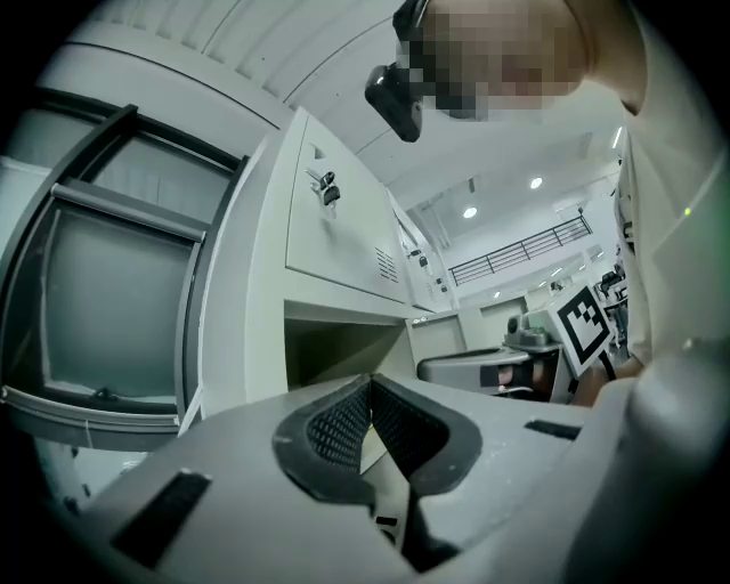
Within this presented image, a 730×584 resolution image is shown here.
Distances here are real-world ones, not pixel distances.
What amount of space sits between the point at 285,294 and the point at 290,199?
0.381 feet

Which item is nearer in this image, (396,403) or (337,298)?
(396,403)

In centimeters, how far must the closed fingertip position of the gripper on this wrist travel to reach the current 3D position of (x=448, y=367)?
8.6

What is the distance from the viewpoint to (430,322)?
0.319m

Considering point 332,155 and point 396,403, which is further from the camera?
point 332,155

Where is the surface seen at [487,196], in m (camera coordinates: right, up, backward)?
(3.742, 2.889, -4.261)

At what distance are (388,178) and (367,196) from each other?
158.0 cm

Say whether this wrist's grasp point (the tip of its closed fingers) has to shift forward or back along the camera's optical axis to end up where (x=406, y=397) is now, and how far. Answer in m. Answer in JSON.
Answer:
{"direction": "back", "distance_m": 0.037}

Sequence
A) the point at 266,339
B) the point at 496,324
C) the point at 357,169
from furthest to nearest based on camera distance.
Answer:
the point at 357,169 → the point at 496,324 → the point at 266,339

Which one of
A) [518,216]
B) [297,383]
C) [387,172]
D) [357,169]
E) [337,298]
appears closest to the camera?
[337,298]

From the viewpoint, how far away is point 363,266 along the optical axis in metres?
0.256

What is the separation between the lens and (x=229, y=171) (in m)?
0.881

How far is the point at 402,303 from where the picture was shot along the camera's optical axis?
328 mm

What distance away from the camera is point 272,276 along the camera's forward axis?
0.132 meters

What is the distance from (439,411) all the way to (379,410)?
0.047 meters

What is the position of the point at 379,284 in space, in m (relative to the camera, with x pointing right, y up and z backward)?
(0.022, 0.010, -0.278)

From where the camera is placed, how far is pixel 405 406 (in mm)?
70

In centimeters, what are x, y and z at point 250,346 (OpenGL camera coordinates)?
(-7.8, -3.7, -10.1)

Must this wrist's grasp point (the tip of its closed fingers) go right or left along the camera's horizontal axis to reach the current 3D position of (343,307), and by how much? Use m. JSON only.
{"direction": "left", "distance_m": 0.032}

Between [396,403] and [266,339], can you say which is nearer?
[396,403]

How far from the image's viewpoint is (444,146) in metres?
1.266

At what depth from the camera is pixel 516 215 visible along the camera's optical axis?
4.666 metres

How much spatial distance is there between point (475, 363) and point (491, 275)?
6.714m

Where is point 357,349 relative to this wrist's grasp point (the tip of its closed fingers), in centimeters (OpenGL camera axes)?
(-2.7, -9.0, -29.5)

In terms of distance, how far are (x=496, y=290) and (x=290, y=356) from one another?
6.635m

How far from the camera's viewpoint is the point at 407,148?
1.299 m

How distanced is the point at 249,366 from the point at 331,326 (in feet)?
1.239
